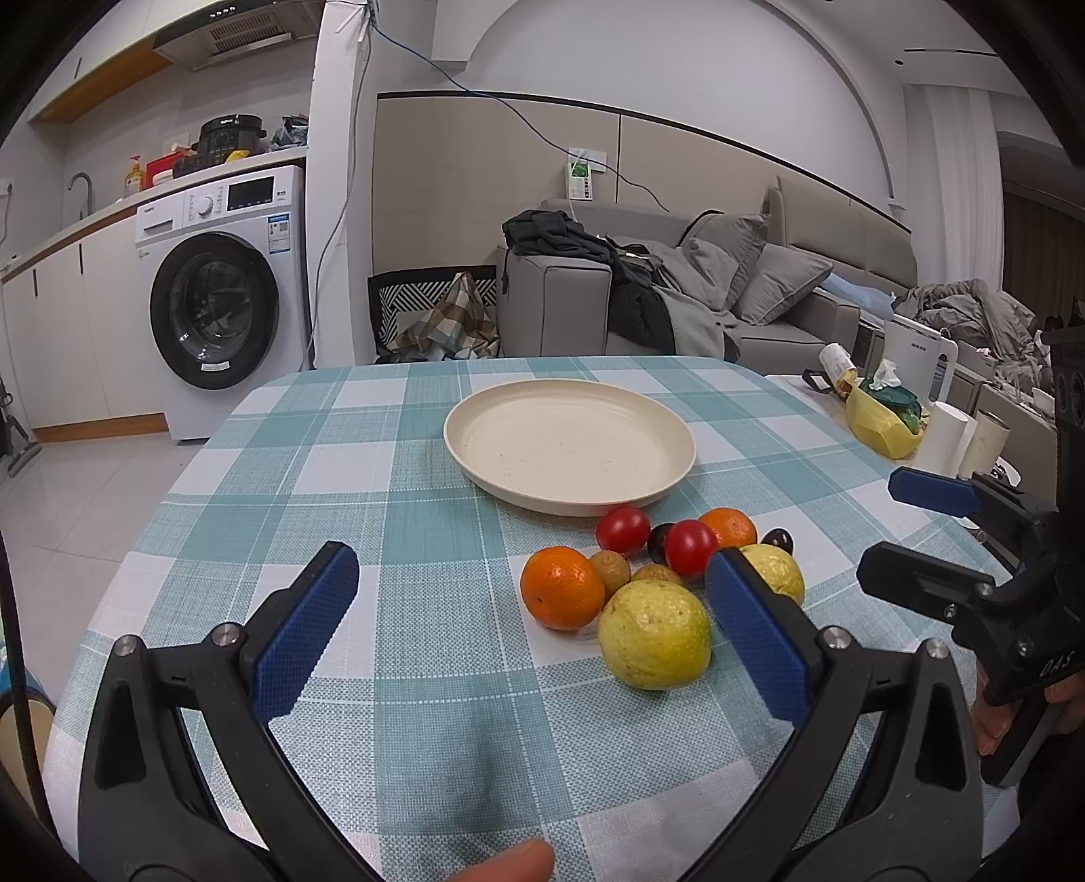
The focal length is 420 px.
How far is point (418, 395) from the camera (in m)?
0.433
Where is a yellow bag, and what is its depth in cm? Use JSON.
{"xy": [872, 420], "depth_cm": 52.4}
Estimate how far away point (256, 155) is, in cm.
97.7
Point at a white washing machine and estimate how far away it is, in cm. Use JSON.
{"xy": [220, 249], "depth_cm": 85.3}
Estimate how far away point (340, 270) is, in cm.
105.3
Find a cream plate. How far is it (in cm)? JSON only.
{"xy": [578, 448], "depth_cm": 34.3}
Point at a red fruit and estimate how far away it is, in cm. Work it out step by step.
Position in the image: (623, 531)
Edges: (598, 523), (648, 535)
Apparent size = sqrt((648 - 598)**2 + (535 - 523)**2) = 51 px
Real size ~ 3.0 cm
Depth = focal length * real size / apparent size = 420 * 3.0 / 51 = 24.7 cm
